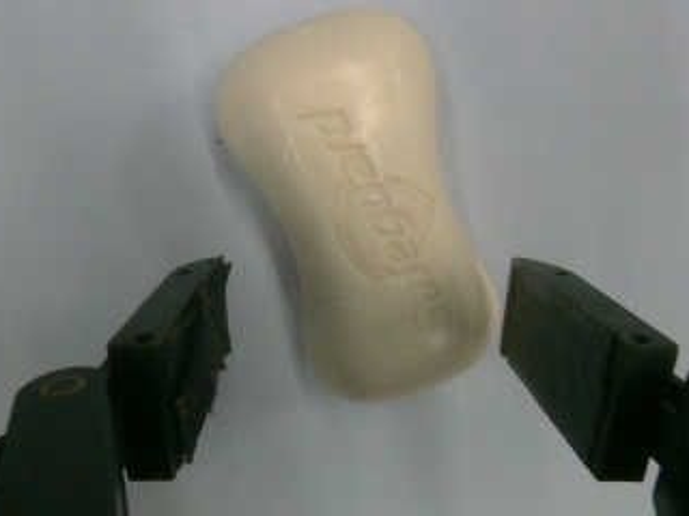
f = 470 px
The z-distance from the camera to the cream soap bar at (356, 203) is 10.7 cm.
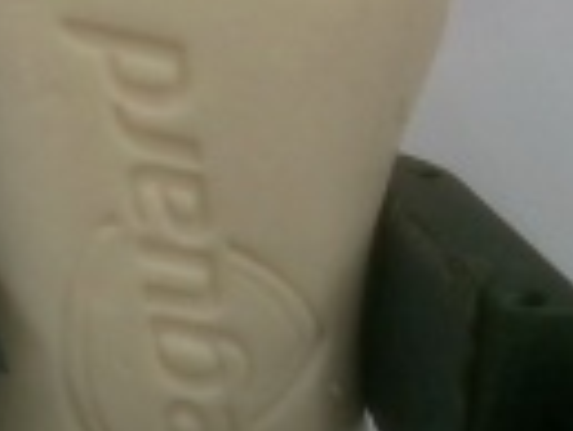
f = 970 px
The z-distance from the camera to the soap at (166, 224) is 7.8 cm.
